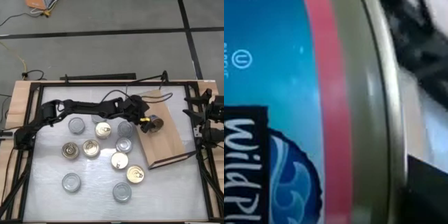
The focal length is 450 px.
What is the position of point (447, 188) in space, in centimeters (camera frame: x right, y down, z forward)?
(1.7, 1.2, 8.1)

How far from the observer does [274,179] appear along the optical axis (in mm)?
74

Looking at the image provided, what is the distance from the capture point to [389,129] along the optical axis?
7.9cm

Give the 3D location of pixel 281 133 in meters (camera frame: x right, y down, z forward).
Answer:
(-0.009, 0.004, 0.074)

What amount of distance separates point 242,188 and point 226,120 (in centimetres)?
1.1

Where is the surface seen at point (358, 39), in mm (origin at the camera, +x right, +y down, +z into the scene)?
(4, -12, 80)

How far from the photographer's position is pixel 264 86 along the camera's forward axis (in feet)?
0.24

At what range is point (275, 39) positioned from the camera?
0.246ft

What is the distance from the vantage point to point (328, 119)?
76mm

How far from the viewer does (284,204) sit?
0.249 feet

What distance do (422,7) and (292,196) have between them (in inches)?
14.23

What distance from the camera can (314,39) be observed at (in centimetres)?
7.7

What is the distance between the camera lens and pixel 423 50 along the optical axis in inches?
16.37

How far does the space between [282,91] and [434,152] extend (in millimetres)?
362

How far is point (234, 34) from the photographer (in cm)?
7.4

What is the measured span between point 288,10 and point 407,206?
3.8 cm
